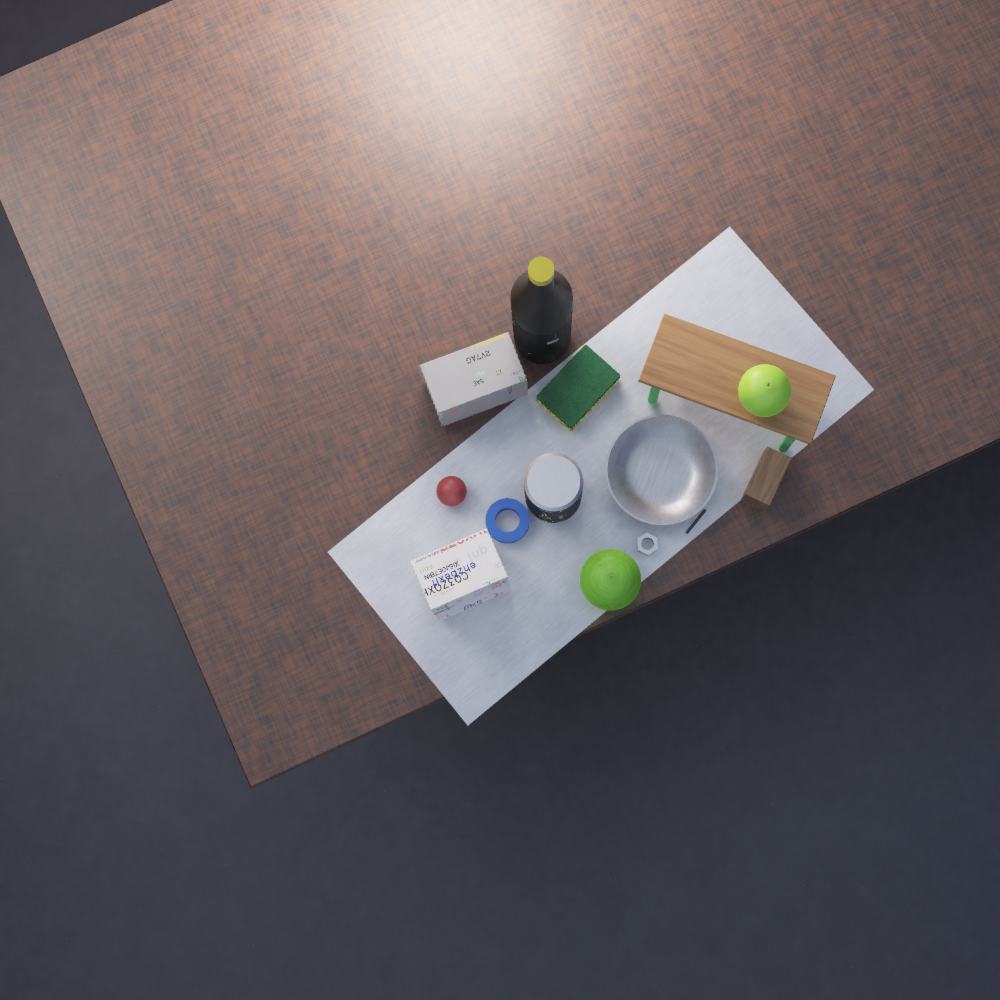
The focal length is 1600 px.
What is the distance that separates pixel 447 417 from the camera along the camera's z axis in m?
2.076

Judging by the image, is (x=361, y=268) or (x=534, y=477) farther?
(x=361, y=268)

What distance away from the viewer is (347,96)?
2194mm

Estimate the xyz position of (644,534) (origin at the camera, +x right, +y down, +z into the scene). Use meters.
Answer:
(0.187, 0.045, 2.074)

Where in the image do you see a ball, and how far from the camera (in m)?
(451, 491), 2.064 m

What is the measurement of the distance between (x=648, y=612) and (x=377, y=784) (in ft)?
1.963

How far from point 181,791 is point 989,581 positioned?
5.114 feet

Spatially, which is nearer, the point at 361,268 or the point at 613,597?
the point at 613,597

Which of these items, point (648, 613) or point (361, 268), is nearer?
point (361, 268)

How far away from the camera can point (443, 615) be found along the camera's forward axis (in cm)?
203.3

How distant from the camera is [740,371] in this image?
2001 millimetres

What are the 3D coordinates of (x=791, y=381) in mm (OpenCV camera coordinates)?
(363, -148, 1997)

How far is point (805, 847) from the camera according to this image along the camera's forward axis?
9.628 feet

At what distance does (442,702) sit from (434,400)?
42.67 inches

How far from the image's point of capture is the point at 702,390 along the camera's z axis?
1999mm

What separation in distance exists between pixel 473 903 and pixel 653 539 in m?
1.133

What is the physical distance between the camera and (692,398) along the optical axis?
199.8 cm

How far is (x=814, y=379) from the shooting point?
199.7 cm

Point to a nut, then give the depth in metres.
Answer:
[652,539], 2.072 metres
